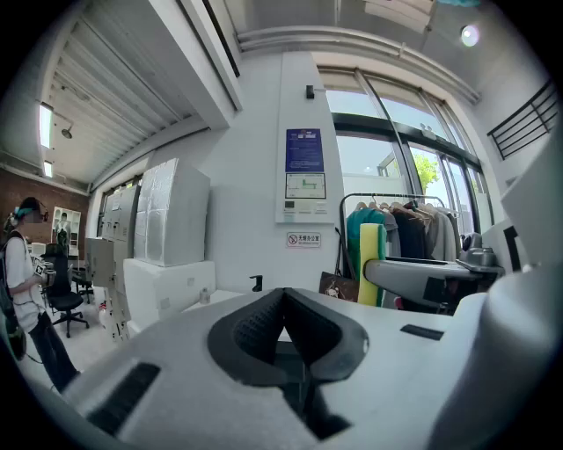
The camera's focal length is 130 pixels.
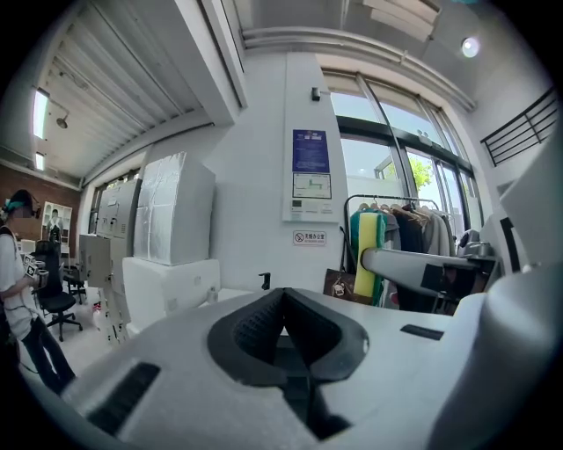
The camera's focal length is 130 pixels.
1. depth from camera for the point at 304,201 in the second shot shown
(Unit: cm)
98.2
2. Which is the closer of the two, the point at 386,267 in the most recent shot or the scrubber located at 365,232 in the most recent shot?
point at 386,267 in the most recent shot
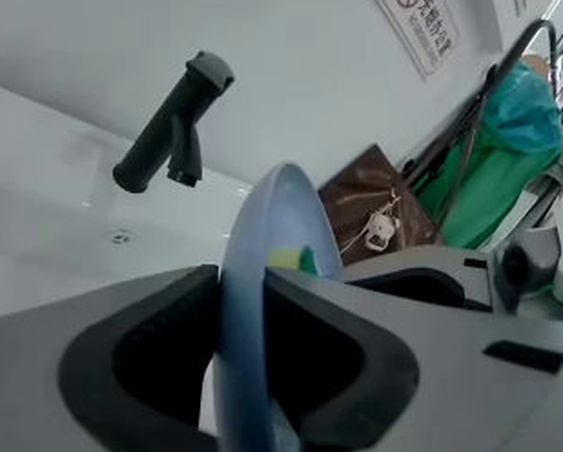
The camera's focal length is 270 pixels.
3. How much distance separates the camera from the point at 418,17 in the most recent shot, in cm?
35.9
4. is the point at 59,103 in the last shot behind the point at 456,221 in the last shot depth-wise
no
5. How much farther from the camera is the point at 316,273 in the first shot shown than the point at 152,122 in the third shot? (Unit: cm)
66.4
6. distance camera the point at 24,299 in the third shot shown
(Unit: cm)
23.2
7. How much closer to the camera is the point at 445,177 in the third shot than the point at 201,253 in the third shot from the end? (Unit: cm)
28.8
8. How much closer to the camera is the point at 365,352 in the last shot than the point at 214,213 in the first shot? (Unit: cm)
99.5
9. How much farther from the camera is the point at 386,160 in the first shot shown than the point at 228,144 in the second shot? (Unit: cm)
17.6
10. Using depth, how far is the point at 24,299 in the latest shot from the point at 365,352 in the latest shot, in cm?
33.7
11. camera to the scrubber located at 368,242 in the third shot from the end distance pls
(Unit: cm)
12.4
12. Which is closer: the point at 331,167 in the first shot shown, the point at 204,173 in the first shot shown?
point at 331,167 in the first shot shown
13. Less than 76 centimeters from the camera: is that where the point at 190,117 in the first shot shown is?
no
